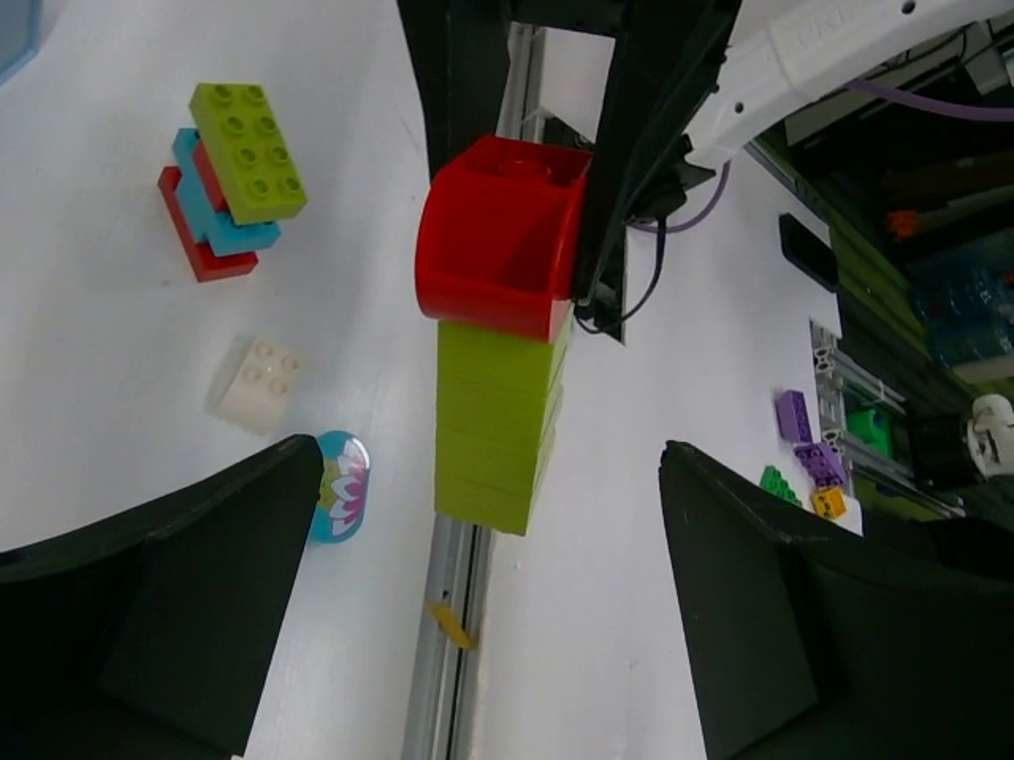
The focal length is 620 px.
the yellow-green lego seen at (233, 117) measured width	35 mm
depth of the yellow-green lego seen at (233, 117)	289 mm
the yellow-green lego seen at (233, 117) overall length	67 mm
